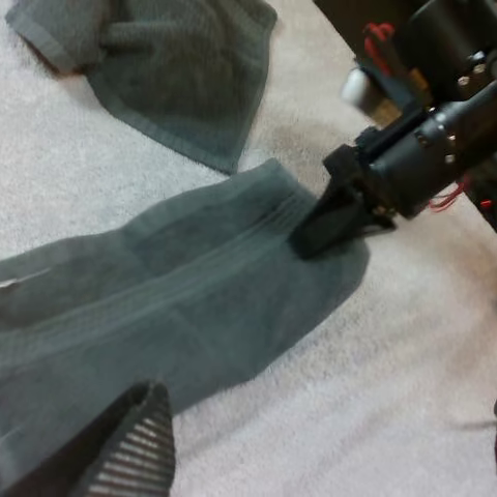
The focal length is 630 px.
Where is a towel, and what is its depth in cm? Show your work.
Position in the image: (186, 299)
Endpoints: (120, 229), (195, 403)
Apparent size = sqrt((195 - 120)^2 + (403 - 229)^2) = 189 px
True size: about 13.5 cm
Distance = focal length * true size / apparent size = 630 * 13.5 / 189 = 45.0 cm
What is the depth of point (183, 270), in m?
0.451
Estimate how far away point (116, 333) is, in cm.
39.9
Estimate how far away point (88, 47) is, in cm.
48.3
